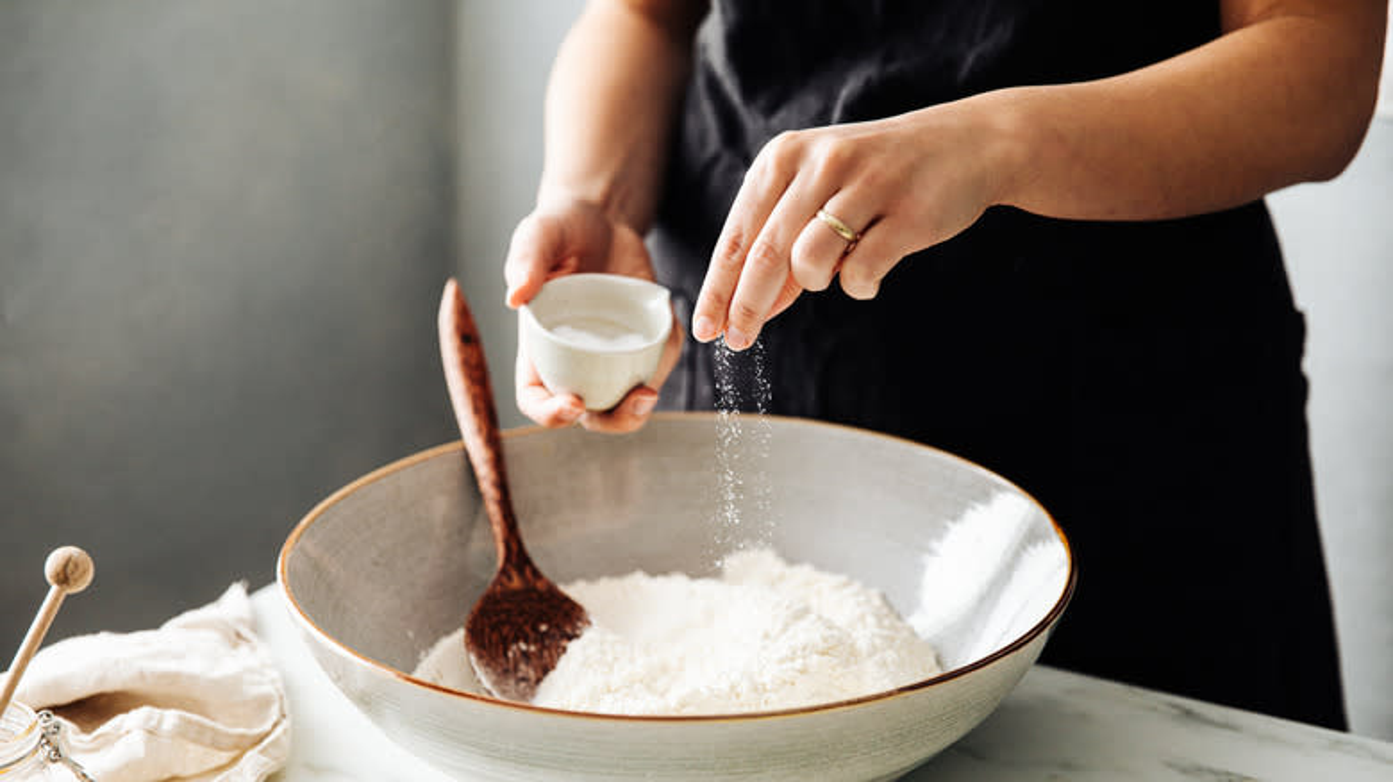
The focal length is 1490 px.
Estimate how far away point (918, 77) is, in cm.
85.8
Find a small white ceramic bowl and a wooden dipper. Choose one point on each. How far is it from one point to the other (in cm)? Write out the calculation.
Small white ceramic bowl: at (595, 334), depth ≈ 84.4 cm
Wooden dipper: at (518, 584), depth ≈ 77.2 cm
Difference in the image plane ≈ 13.7 cm
Depth difference = 84.4 - 77.2 = 7.2 cm
Distance = sqrt(difference in the image plane^2 + depth difference^2) = sqrt(13.7^2 + 7.2^2) = 15.5 cm
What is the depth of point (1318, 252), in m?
1.179
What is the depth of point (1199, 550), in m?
0.888
